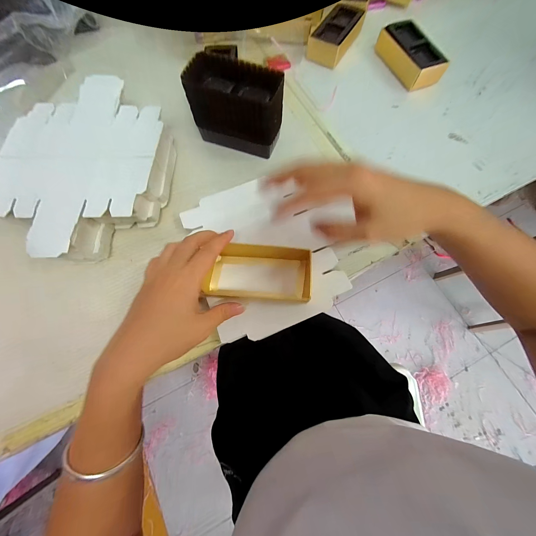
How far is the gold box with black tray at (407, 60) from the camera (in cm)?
38.0
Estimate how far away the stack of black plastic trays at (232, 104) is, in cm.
30.8
